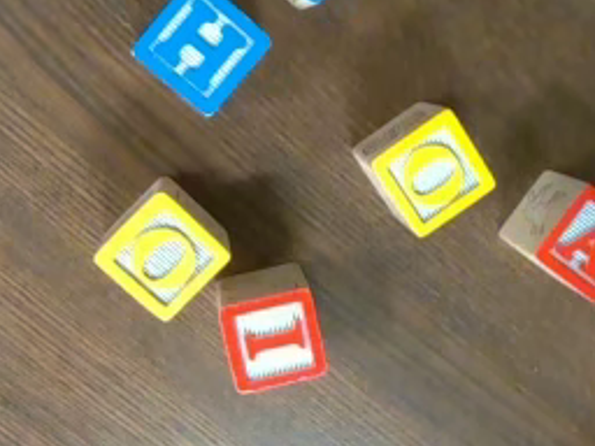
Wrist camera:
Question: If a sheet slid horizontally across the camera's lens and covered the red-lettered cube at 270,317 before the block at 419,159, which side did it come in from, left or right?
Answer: Left

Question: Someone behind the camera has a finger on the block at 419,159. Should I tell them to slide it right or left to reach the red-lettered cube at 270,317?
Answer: Left

